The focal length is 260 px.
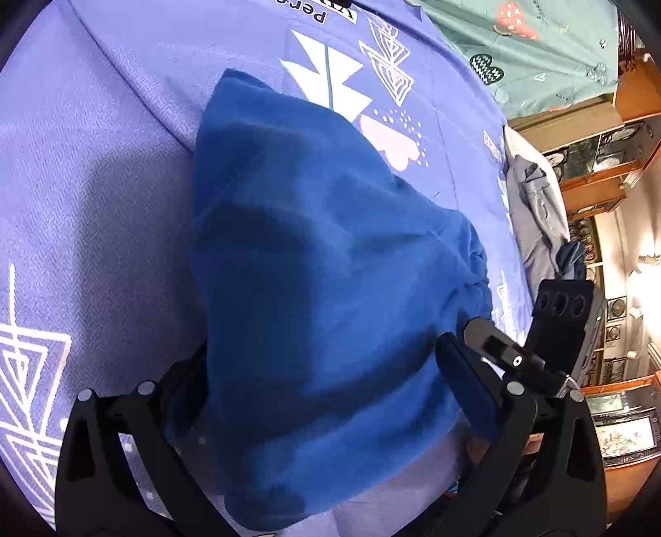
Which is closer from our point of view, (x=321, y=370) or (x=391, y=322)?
(x=321, y=370)

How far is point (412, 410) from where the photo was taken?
0.344 ft

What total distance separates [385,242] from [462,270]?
0.077 m

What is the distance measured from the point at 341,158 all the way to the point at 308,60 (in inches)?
5.99

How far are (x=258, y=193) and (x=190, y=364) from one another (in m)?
0.067

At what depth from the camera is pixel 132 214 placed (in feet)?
0.299

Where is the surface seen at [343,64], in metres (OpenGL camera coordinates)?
(0.013, 0.200, -0.191)

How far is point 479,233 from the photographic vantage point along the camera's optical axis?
35.1cm

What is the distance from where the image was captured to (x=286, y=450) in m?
0.071

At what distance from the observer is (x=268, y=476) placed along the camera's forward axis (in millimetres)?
66

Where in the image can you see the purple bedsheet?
[102,172]

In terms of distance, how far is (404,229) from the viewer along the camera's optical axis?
114mm

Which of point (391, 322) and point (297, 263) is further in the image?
point (391, 322)

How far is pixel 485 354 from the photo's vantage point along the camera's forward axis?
4.99 inches

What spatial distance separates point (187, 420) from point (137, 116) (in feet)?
0.481

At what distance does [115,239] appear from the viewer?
0.085m

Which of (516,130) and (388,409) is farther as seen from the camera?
(516,130)

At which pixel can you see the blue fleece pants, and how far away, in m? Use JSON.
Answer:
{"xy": [322, 289], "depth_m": 0.078}

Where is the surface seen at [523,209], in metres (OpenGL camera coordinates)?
(0.562, 0.169, -0.570)
